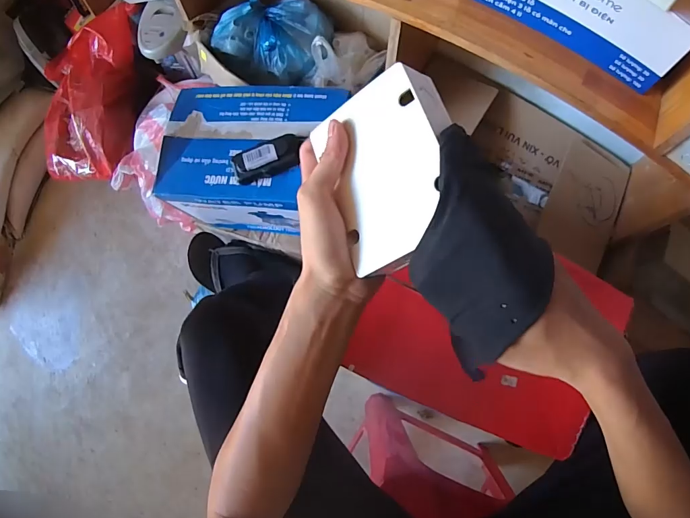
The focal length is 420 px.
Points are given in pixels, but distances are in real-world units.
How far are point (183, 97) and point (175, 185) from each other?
0.538ft

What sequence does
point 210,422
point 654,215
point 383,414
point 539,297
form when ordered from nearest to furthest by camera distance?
point 539,297, point 210,422, point 654,215, point 383,414

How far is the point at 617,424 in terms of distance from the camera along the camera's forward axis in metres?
0.236

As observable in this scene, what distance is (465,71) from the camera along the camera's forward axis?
28.86 inches

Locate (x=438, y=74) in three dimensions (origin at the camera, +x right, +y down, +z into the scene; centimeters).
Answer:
(17.3, -36.5, 74.8)

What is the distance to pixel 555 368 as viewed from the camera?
0.237 m

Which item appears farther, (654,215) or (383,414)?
(383,414)

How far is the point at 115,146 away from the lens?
3.189 ft

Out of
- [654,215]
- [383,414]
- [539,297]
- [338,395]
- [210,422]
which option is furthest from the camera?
[338,395]

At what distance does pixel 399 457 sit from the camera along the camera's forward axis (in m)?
0.583

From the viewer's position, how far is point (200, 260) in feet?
2.932

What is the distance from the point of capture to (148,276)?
1.126 m

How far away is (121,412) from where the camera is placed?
1036mm

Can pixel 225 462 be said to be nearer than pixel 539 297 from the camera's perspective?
No

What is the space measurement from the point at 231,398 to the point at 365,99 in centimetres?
28.5

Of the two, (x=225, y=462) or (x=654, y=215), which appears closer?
(x=225, y=462)

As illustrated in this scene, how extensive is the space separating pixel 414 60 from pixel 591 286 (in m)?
0.540

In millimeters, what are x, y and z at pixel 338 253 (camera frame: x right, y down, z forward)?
(-5, -4, 311)

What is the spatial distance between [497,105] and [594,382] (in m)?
0.653

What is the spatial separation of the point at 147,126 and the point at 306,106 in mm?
527

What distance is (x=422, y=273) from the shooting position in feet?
0.852

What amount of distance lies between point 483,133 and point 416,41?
0.765 feet

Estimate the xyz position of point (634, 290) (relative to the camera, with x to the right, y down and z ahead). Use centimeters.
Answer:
(49.3, 5.3, 58.5)
